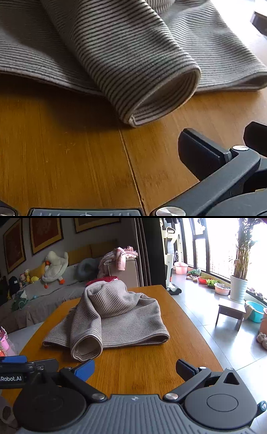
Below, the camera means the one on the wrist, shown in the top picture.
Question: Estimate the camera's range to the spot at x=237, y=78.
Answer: That's 29.7 centimeters.

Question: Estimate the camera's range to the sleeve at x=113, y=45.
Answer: That's 24.7 centimeters.

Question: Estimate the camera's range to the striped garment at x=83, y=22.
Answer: That's 25.2 centimeters.

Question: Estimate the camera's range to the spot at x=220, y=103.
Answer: That's 28.9 centimeters.

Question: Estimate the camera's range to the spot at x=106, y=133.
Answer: That's 23.6 centimeters.

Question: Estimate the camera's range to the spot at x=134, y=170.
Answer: That's 21.8 centimeters.

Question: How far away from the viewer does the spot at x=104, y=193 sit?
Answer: About 20.0 centimeters.

